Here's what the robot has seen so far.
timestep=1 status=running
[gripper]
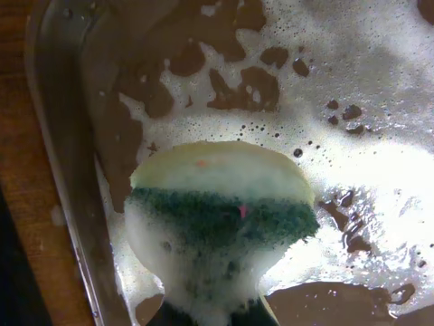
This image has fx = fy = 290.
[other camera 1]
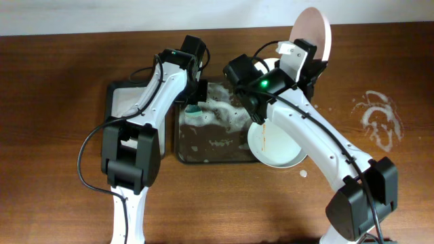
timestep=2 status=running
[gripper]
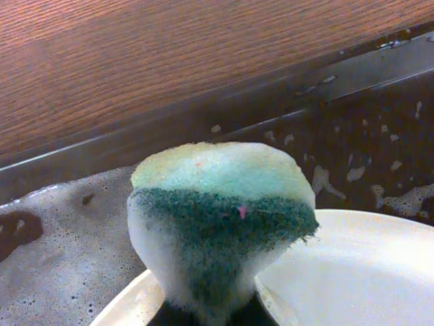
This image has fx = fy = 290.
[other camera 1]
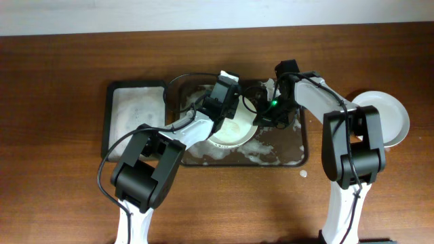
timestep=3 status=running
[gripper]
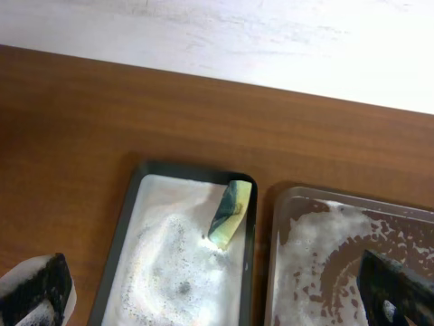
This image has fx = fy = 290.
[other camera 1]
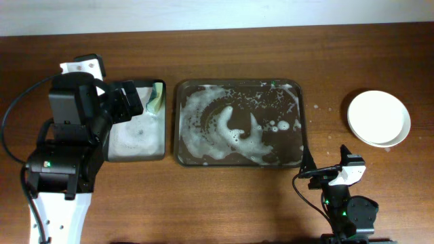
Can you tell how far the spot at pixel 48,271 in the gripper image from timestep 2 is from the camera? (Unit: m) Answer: ~0.114 m
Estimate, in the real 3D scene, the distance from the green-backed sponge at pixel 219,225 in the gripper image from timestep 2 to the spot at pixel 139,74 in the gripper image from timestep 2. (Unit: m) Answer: ~0.099 m
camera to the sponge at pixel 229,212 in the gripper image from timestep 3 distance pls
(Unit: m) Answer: ~0.406 m
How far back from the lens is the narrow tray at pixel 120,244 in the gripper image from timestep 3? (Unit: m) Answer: ~0.406 m
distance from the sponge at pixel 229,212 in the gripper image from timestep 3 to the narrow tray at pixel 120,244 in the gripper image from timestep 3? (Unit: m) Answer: ~0.158 m
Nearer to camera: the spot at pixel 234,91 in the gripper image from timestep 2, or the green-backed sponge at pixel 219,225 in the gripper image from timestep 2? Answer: the green-backed sponge at pixel 219,225 in the gripper image from timestep 2
